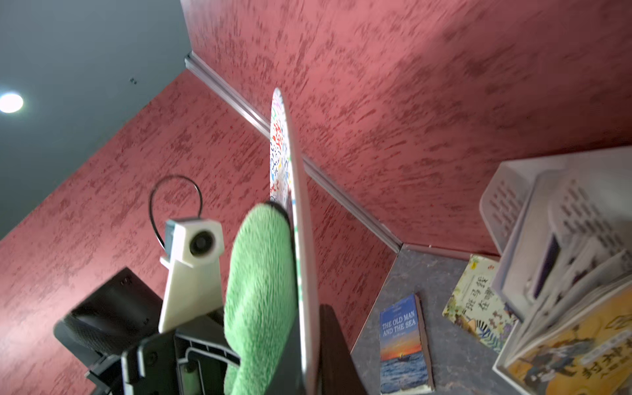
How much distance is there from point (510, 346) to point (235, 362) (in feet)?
1.023

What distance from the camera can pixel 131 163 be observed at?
62.5 centimetres

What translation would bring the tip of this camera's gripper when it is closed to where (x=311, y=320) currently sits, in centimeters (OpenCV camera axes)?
(-0.1, -1.6, -3.0)

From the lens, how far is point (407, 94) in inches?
14.24

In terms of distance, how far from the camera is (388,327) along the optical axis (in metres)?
0.662

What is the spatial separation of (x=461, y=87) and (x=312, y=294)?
355 mm

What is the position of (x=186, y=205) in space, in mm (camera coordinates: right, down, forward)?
(-377, 35, 664)

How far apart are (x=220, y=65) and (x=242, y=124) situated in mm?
168

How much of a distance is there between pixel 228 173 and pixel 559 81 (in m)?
0.720

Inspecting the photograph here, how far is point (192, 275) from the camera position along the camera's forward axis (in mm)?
187

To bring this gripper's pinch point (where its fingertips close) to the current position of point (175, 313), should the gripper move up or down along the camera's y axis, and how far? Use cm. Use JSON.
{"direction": "down", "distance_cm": 3.9}

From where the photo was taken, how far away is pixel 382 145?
1.633 ft

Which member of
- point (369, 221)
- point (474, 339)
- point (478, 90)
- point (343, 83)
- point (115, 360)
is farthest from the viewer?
point (369, 221)

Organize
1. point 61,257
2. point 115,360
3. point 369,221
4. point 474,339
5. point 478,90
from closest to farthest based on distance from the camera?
point 115,360, point 478,90, point 474,339, point 61,257, point 369,221

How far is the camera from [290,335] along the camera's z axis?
0.251 feet

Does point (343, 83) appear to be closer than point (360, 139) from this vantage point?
Yes

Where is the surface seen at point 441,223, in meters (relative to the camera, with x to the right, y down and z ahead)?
(0.357, 0.077, 0.609)

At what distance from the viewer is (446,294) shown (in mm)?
595

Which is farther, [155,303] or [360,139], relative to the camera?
[360,139]

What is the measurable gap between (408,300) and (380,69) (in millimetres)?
586

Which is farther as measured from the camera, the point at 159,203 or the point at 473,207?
the point at 159,203

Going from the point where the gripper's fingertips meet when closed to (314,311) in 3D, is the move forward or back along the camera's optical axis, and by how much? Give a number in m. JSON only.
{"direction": "back", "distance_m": 0.030}

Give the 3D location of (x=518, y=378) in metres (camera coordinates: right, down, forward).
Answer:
(0.231, 0.194, 0.248)

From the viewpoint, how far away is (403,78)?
0.342m

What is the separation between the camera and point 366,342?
2.320ft

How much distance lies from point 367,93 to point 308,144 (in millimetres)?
317

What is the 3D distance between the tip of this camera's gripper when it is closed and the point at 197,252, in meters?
0.130
